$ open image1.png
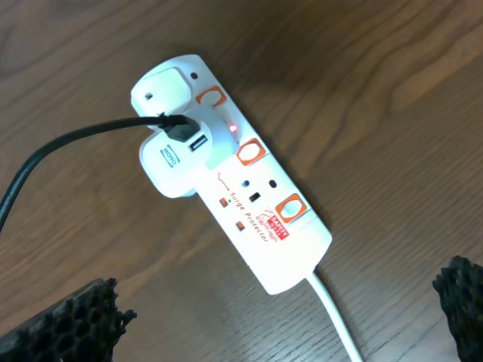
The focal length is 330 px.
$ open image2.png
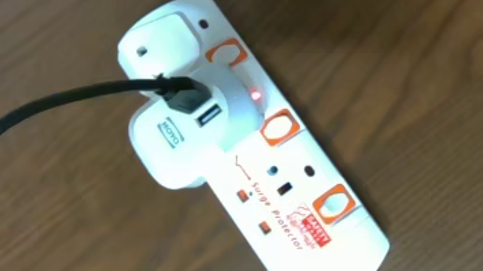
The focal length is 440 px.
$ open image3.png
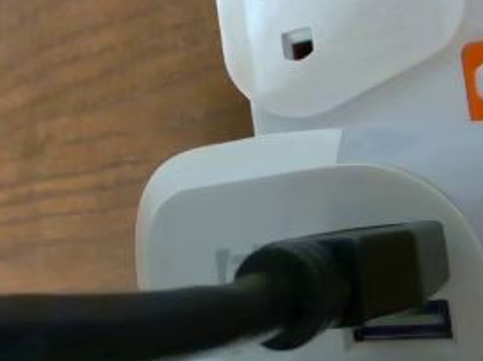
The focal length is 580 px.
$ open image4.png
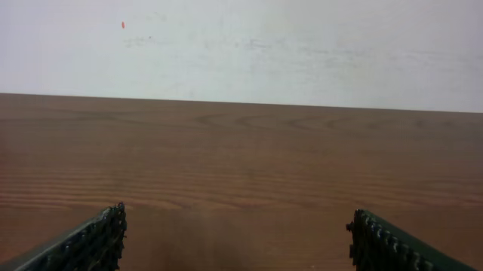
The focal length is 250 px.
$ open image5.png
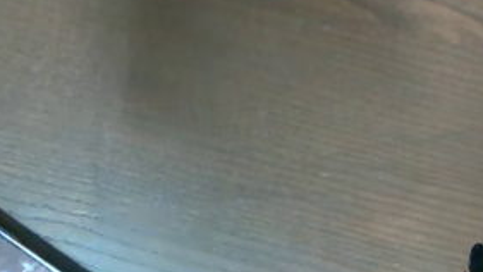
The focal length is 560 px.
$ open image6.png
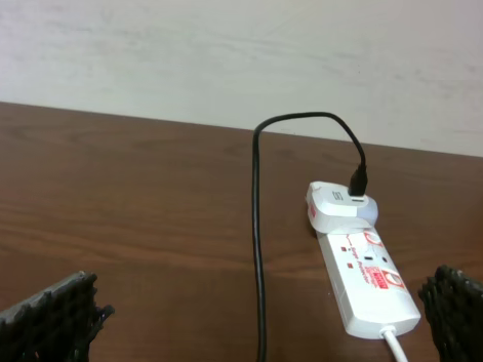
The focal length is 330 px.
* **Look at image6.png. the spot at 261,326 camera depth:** 27.3cm
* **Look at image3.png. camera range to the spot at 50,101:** 17.6cm
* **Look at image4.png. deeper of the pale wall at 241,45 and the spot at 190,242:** the pale wall at 241,45
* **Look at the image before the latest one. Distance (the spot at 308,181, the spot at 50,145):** 12.7cm
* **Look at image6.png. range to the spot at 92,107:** 60.0cm
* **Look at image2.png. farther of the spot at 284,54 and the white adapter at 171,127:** the spot at 284,54
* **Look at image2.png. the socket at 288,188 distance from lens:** 25.1cm
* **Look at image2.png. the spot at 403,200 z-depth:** 25.8cm
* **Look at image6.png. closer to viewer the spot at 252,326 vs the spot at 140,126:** the spot at 252,326
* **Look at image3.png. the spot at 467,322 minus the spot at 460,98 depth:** -3.1cm
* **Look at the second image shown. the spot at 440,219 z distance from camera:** 25.1cm
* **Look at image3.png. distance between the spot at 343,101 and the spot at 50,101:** 10.1cm
